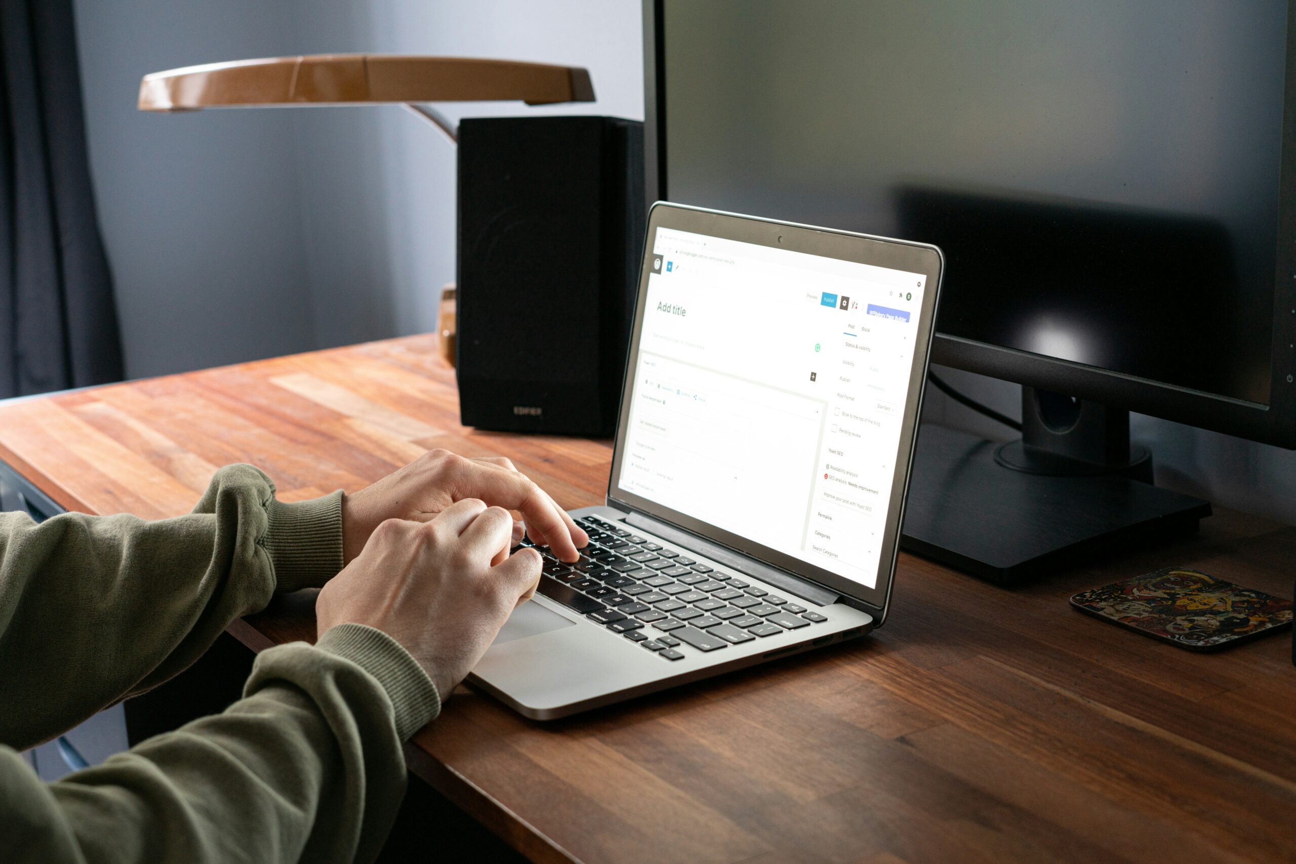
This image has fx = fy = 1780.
Prompt: Could you check if the monitor stand is closer to the camera than 80 centimetres? Yes or no?
Response: no

Prompt: How far is the monitor stand near column 1038, row 493 located from the desk lamp near column 368, row 89 in centimetres?
Response: 68.1 centimetres

Prompt: What's the z-distance of the laptop keyboard from the camera in centimetres?
Response: 113.7 centimetres

Prompt: Which one is deeper in the image, the desk lamp or the laptop?
Response: the desk lamp

Prompt: How do the point at column 331, row 717 and the laptop screen bezel compare, which is closer to the camera?
Response: the point at column 331, row 717

